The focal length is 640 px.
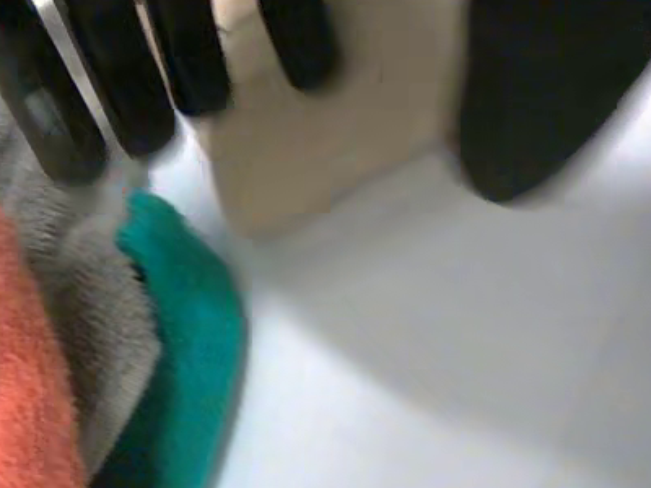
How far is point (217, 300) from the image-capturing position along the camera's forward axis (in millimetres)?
183

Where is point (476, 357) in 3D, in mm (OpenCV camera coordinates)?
(32, 24, 145)

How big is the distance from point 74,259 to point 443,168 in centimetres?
10.4

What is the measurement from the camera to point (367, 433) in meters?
0.153

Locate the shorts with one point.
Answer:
[334,106]

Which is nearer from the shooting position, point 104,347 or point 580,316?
point 580,316

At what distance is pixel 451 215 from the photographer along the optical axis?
0.160 m

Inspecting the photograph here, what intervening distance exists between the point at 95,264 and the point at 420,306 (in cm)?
8.8

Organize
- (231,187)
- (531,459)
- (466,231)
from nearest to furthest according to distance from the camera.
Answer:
(531,459), (466,231), (231,187)

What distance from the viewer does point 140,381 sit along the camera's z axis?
0.532ft

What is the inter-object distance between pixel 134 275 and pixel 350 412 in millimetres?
68

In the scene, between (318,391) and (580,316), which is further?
(318,391)

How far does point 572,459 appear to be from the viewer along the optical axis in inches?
5.04

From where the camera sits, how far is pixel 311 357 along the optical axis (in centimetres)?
16.9

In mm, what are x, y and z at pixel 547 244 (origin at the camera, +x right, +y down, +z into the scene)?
(48, 0, 145)

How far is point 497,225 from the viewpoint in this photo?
0.502 ft

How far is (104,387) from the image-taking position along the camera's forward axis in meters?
0.158

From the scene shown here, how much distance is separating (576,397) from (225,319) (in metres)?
0.092
